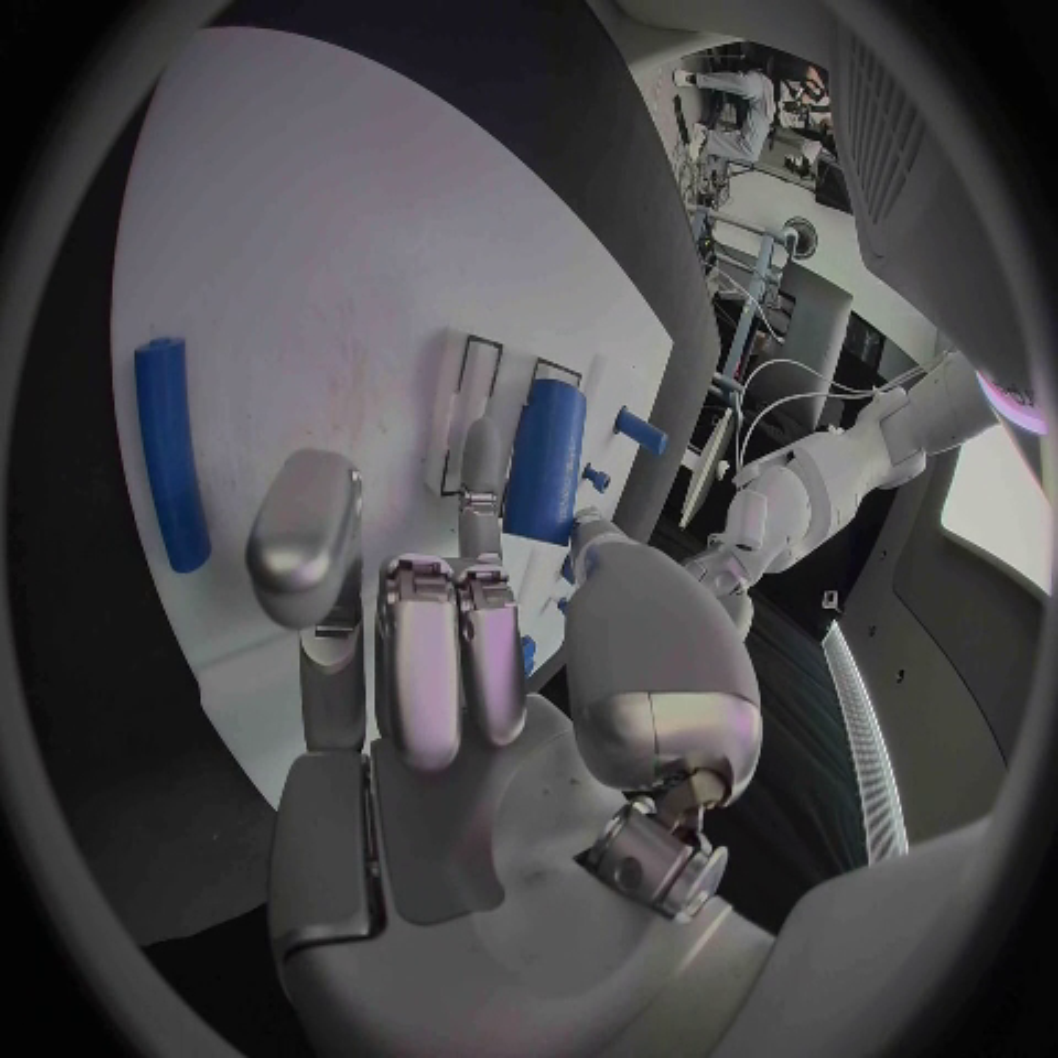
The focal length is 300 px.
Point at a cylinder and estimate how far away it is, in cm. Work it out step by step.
Position in the image: (545, 463)
Edges: (514, 456), (578, 464)
Size in the image = sqrt((578 - 514)^2 + (464 - 456)^2) = 64 px
Physical size: about 2.9 cm
Depth = focal length * physical size / size in the image = 300 * 2.9 / 64 = 13.6 cm
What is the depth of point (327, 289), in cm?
6.8
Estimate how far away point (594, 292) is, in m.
0.154
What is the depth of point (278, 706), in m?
0.104
